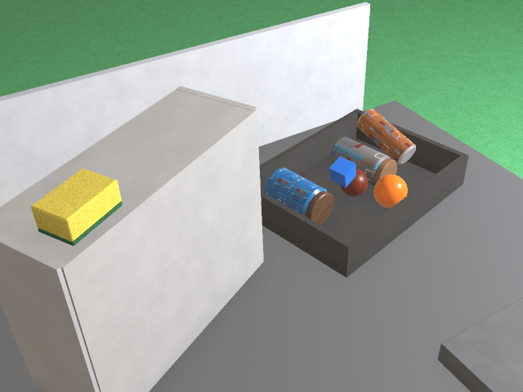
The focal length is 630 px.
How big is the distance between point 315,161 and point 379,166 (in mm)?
176

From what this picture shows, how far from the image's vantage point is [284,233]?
1.243 m

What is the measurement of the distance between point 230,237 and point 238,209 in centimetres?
4.9

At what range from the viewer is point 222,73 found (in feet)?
5.060

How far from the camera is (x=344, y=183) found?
4.232ft

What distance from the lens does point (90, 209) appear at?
2.493 ft

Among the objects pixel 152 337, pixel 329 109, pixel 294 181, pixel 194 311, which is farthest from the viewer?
pixel 329 109

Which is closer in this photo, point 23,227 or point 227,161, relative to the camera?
point 23,227

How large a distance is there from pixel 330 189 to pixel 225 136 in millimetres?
482

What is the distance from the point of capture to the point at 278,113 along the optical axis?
66.89 inches

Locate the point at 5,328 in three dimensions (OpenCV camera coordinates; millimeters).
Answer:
(-443, 230, 1090)

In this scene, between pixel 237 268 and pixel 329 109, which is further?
pixel 329 109

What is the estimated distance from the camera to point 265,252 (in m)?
1.222

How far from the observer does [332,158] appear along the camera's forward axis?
1.404m

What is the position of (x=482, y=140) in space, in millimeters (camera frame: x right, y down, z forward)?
(997, -253, 2841)

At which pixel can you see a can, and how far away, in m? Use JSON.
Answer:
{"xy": [386, 135], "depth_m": 1.343}

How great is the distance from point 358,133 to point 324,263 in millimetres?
450

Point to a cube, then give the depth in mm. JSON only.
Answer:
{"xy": [342, 171], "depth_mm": 1276}

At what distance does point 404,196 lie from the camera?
128.4 centimetres
